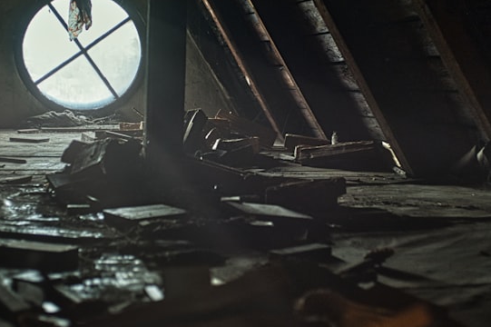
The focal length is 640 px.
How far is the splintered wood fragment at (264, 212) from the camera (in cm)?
249.6
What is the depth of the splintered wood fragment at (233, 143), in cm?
452.0
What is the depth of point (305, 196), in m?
2.703
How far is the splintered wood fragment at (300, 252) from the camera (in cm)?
191.7
